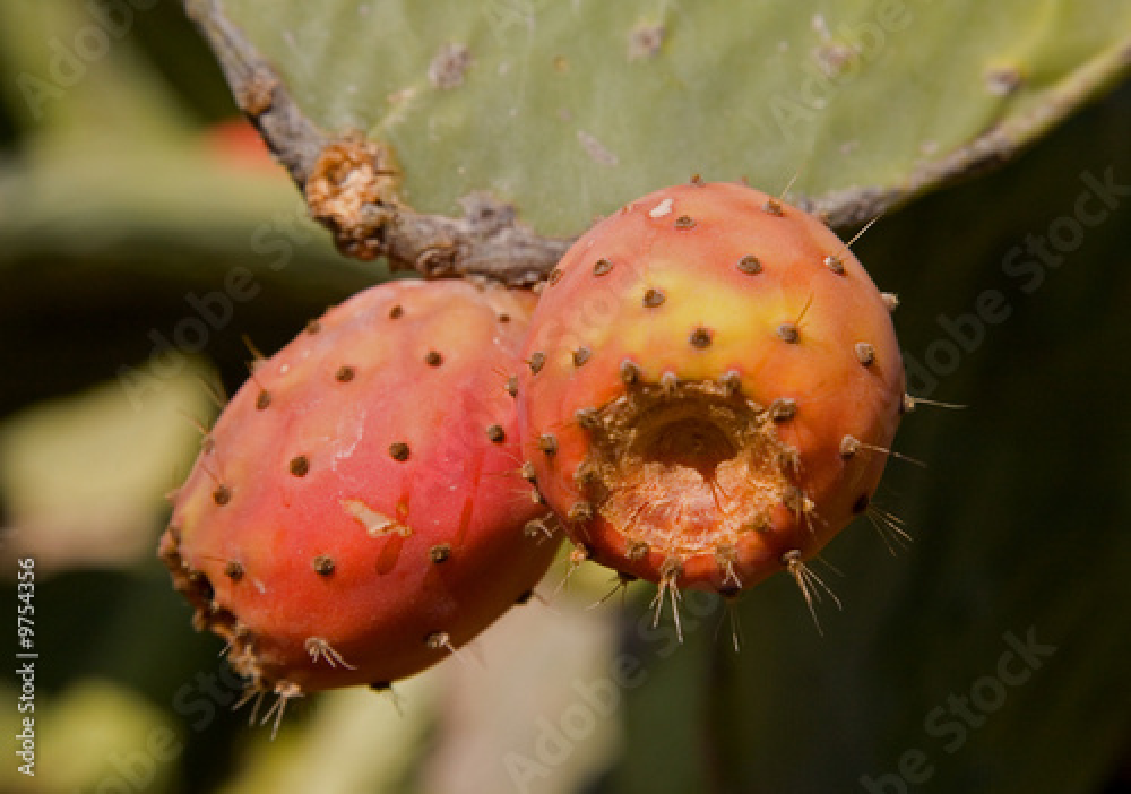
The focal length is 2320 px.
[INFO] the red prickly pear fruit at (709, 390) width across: 2.0 inches.
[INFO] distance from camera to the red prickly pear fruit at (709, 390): 12.1 inches.
